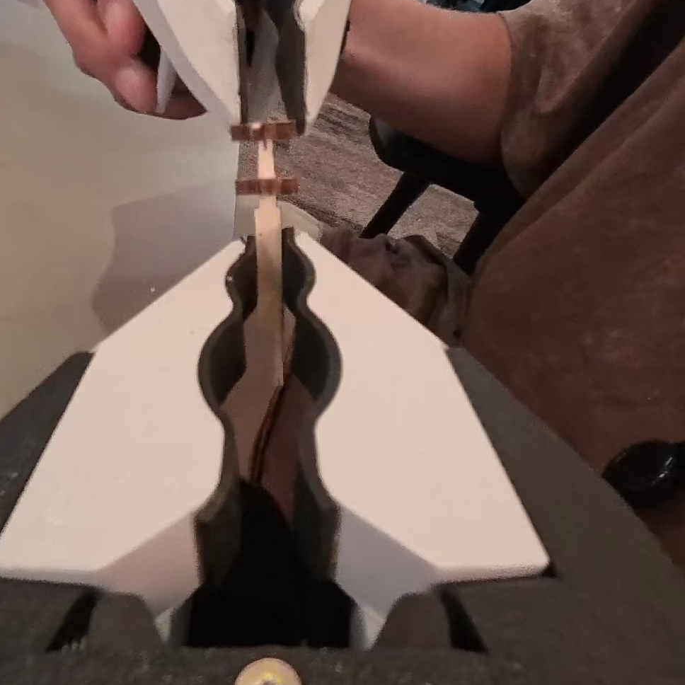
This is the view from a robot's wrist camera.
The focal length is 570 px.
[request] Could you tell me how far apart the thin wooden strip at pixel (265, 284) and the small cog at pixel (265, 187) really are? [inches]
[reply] Roughly 0.9 in
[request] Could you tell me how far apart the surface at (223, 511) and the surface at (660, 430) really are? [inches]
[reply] Roughly 9.9 in
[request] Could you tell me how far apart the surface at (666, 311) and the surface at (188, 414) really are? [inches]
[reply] Roughly 10.2 in
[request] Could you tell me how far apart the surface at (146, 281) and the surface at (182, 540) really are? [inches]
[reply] Roughly 9.2 in
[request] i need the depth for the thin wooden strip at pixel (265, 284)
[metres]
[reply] Roughly 0.132 m
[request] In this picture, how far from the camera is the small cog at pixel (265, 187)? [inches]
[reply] Roughly 4.8 in
